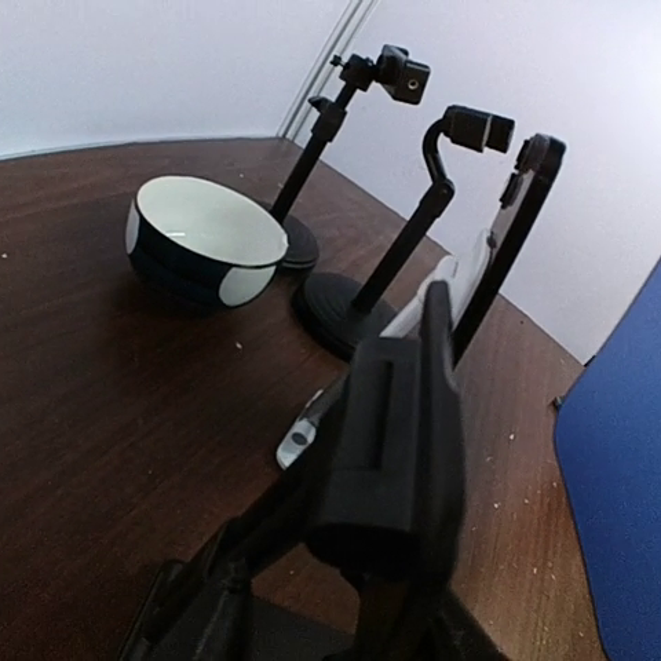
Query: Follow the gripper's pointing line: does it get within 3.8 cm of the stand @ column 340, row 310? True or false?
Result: False.
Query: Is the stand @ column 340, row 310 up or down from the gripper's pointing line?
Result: Down.
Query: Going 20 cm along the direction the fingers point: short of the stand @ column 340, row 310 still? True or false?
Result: True.
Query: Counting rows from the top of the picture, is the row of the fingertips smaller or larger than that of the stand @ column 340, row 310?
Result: Larger.
